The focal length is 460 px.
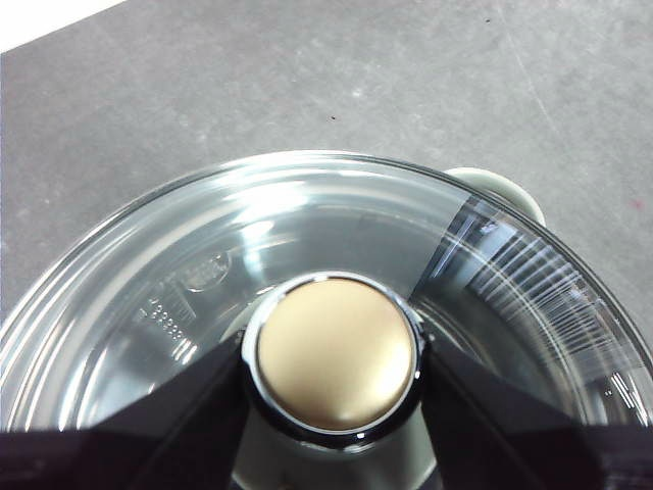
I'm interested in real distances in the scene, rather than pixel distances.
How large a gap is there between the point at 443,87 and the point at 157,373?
1.268ft

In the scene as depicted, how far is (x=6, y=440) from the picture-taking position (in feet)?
0.185

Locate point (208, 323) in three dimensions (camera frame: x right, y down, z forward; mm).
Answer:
(-52, 32, 192)

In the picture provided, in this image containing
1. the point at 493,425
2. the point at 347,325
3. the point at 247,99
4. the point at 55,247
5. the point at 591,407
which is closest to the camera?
the point at 493,425

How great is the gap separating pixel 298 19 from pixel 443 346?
1.588 feet

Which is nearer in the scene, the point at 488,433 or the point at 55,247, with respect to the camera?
the point at 488,433

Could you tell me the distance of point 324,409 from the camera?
0.309 ft

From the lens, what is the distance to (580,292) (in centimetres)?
17.2

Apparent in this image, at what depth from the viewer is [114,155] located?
0.414m

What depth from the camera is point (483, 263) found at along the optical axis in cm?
18.9

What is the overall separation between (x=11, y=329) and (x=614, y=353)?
20.3 cm

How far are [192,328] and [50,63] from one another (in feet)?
1.417

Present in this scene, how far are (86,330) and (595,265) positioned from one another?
1.155ft

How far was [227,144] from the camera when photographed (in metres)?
0.420

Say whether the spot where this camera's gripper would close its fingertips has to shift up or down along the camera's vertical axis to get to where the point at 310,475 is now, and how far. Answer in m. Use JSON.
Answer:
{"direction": "down", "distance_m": 0.028}

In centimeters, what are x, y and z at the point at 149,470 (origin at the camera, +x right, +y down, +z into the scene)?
(-2.8, 3.4, 7.0)

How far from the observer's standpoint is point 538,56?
0.479 metres

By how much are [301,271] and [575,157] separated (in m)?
0.329

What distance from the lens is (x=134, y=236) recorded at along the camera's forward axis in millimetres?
177

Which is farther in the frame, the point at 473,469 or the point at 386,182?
the point at 386,182

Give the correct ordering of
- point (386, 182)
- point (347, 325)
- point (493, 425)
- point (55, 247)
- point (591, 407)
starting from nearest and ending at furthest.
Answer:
point (493, 425) < point (347, 325) < point (591, 407) < point (386, 182) < point (55, 247)

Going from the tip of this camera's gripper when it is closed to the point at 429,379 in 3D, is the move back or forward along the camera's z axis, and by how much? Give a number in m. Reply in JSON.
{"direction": "back", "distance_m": 0.023}

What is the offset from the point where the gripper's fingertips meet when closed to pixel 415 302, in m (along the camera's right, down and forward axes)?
(0.036, -0.002, 0.068)

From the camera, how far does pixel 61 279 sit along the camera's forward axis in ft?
0.537

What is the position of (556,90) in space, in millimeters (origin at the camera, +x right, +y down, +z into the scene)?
(217, -152, 455)

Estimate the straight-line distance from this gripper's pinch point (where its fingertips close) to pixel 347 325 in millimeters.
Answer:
30

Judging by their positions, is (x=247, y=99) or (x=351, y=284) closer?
(x=351, y=284)
